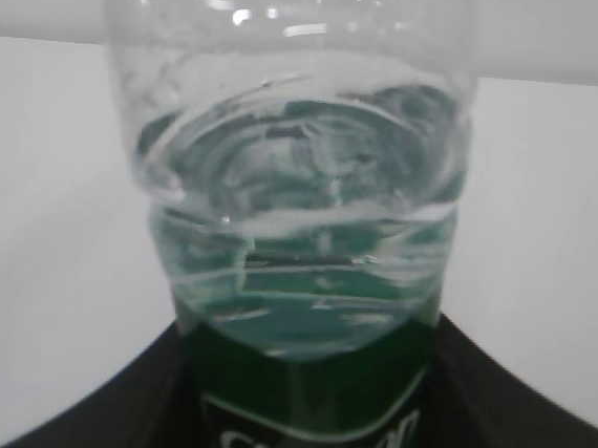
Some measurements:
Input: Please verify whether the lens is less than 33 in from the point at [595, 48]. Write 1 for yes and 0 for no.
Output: 1
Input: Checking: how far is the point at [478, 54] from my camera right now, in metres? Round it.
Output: 0.43 m
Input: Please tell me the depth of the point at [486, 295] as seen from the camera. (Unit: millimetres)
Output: 261 mm
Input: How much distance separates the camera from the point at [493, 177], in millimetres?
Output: 334 mm
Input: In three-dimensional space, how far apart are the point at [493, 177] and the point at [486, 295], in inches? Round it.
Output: 4 in
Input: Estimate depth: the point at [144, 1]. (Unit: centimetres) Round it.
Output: 43 cm
